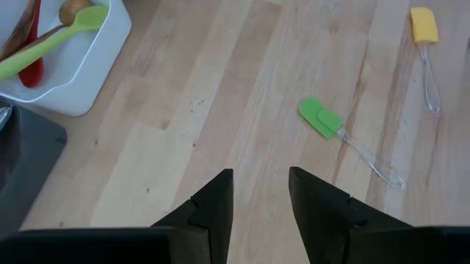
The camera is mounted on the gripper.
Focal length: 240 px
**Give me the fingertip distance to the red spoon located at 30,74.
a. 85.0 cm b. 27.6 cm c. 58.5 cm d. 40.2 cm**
d

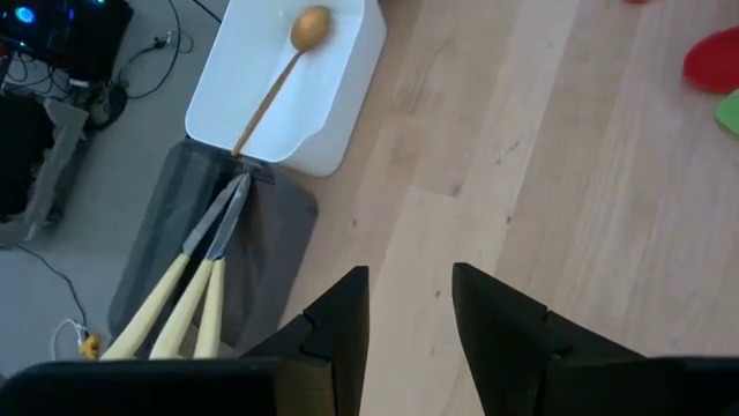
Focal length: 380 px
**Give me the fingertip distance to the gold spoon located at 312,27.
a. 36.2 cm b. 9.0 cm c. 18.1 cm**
a

